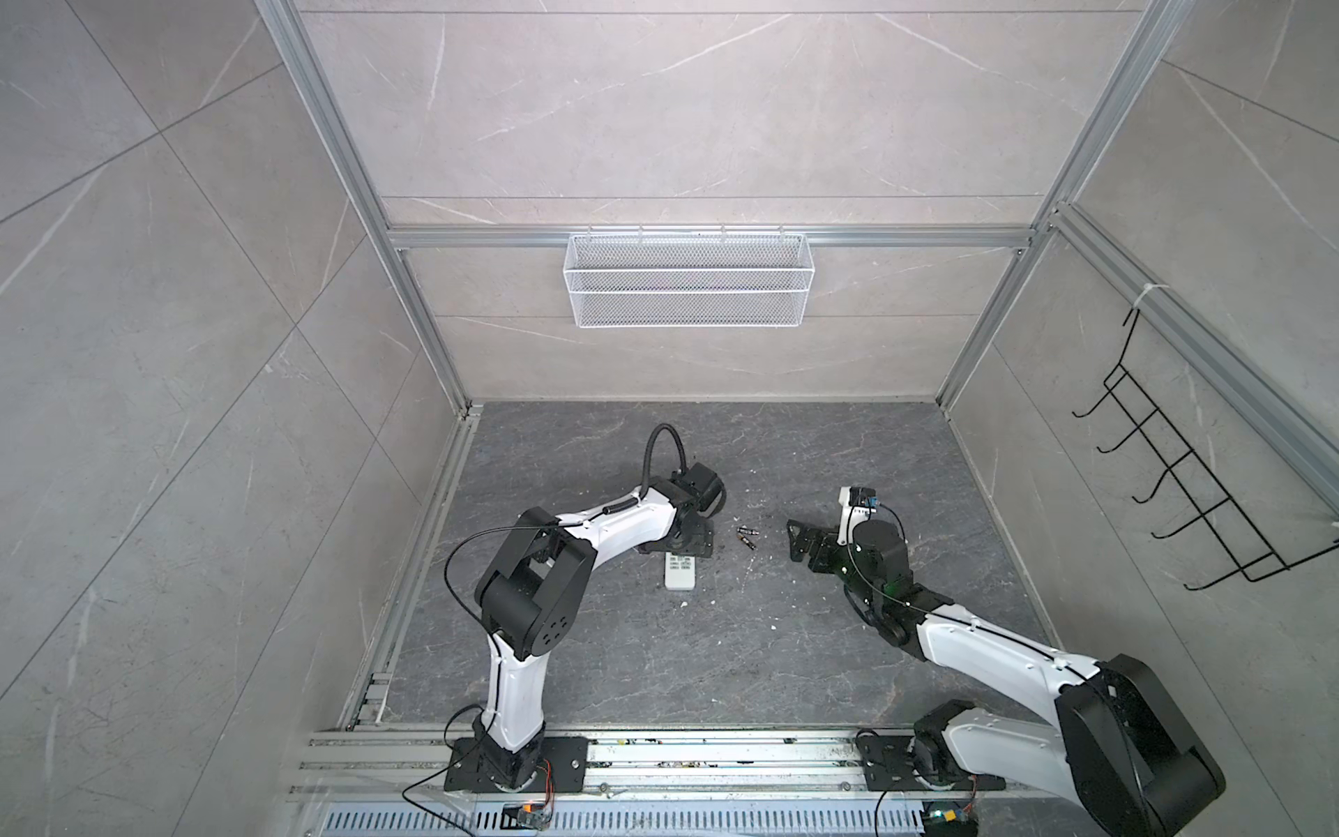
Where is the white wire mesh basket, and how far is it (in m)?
(645, 289), 0.896 m
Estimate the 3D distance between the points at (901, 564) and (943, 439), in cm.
61.2
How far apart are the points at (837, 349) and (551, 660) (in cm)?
86.8
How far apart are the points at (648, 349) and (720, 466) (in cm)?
31.5
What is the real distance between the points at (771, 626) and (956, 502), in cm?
48.8
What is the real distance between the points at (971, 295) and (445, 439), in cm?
121.5
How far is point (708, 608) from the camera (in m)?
0.91
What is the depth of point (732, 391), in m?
1.25
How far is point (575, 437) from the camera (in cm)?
116.2
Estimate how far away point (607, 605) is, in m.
0.91
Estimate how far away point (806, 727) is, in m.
0.79
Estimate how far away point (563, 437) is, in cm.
116.1
